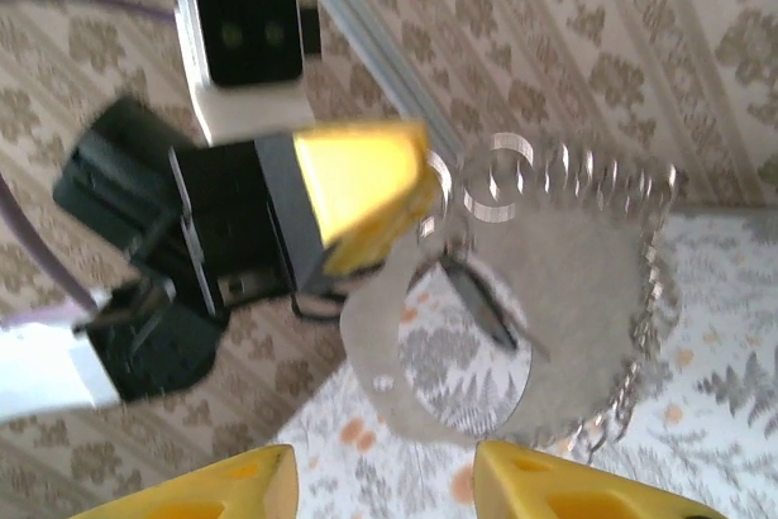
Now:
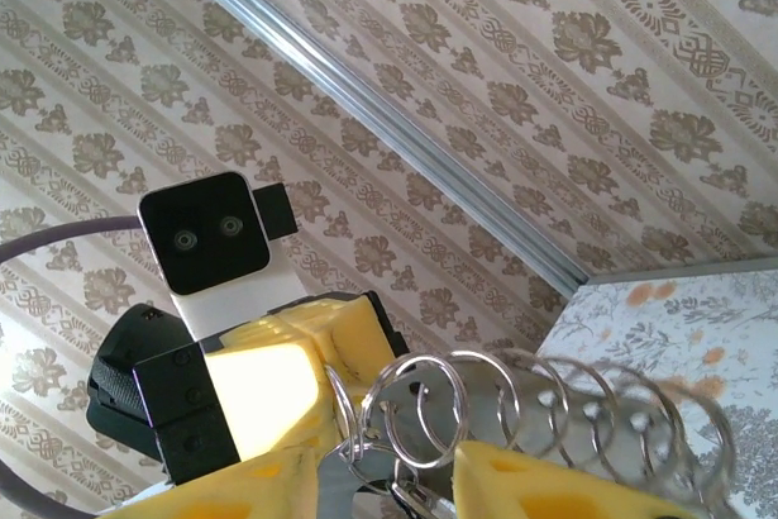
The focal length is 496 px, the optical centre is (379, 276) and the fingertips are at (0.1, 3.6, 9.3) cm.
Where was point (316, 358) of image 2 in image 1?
[418, 149]
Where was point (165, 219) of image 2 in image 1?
[216, 11]
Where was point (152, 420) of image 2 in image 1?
[192, 204]
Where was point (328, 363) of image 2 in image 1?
[428, 155]
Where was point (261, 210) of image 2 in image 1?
[301, 25]
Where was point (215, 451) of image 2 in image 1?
[245, 241]
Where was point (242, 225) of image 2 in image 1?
[283, 34]
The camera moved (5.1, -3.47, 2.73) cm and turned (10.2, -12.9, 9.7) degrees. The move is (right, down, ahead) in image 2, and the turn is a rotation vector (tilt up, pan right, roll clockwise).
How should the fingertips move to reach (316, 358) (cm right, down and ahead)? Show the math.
Same point in image 1: (418, 149)
Lens distortion: small
With the camera's turn undone = (418, 149) rotated by (-10.2, 12.9, -9.7) degrees = (516, 222)
Parallax in x = 516 - 316 = 200 px
Pixels from centre = 516 - 379 = 137 px
Depth = (focal length · move right - pixels from centre · move ahead) / parallax = (496 · 5.1 - 137 · 2.73) / 200 = (2529.6 - 374.01) / 200 = 2155.59 / 200 = 10.8 cm
Right of the camera = (x - centre x) · depth / focal length = (316 - 379) · 10.8 / 496 = -1.4 cm
Down from the camera = (y - centre y) · depth / focal length = (358 - 276) · 10.8 / 496 = 1.8 cm
From the fingertips = (right, down, depth) - fingertips = (-1.4, 1.8, 10.8) - (0.1, 3.6, 9.3) = (-1.5, -1.8, 1.5) cm
Between the fingers? no
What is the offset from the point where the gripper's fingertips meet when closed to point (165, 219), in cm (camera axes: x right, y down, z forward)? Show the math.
Same point in image 1: (216, 11)
Lens distortion: small
With the camera's turn undone = (216, 11) rotated by (-10.2, 12.9, -9.7) degrees = (310, 144)
Parallax in x = 310 - 165 = 145 px
Pixels from centre = 310 - 379 = -69 px
Depth = (focal length · move right - pixels from centre · move ahead) / parallax = (496 · 5.1 - (-69) · 2.73) / 145 = (2529.6 - (-188.37)) / 145 = 2717.97 / 145 = 18.7 cm
Right of the camera = (x - centre x) · depth / focal length = (165 - 379) · 18.7 / 496 = -8.1 cm
Down from the camera = (y - centre y) · depth / focal length = (219 - 276) · 18.7 / 496 = -2.1 cm
From the fingertips = (right, down, depth) - fingertips = (-8.1, -2.1, 18.7) - (0.1, 3.6, 9.3) = (-8.2, -5.7, 9.4) cm
Between the fingers? no
